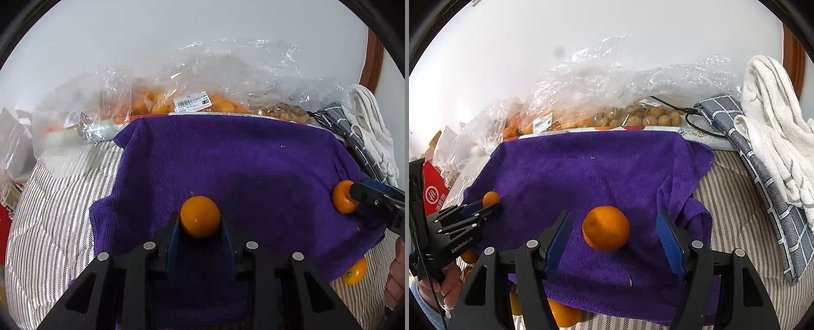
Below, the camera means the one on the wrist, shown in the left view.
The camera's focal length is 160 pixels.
The front-to-back separation from the surface at (x=157, y=200) back to the surface at (x=198, y=131) is 4.7 centimetres.
For the surface at (x=302, y=247) versus the surface at (x=165, y=170), the deeper object is the surface at (x=165, y=170).
Along the camera's viewing axis, the surface at (x=118, y=183) is 11.3 centimetres out.
From the viewpoint of this photo, the surface at (x=167, y=114) is 19.4 centimetres away.
The distance between the lens and the surface at (x=95, y=124) is 17.9 centimetres.
